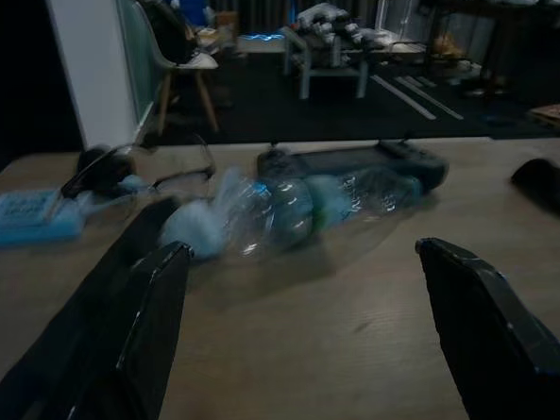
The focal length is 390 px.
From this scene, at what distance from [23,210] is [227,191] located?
186 mm

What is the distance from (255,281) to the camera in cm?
29.4

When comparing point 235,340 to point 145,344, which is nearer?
point 145,344

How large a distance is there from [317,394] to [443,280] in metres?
0.154

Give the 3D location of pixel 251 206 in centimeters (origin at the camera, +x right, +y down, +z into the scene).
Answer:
(-2.2, -0.3, 30.5)

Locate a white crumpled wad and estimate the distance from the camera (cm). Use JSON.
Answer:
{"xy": [188, 231], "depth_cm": 28.5}

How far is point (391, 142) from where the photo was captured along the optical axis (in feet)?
1.459

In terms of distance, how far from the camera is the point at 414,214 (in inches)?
14.67

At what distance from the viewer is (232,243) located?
30.7 centimetres

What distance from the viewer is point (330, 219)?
0.307m

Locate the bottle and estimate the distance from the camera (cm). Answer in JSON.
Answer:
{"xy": [304, 205], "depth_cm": 30.4}

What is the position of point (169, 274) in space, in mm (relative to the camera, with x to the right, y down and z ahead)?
(-25, 15, 90)

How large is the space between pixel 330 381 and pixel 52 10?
1.268 m

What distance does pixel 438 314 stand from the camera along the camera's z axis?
9.7 cm

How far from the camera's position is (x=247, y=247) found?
1.026ft

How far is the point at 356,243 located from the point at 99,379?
0.947ft

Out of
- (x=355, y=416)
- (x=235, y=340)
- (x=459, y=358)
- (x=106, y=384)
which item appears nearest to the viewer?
(x=106, y=384)

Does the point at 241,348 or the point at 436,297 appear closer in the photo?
the point at 436,297

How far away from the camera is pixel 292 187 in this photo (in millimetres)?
312
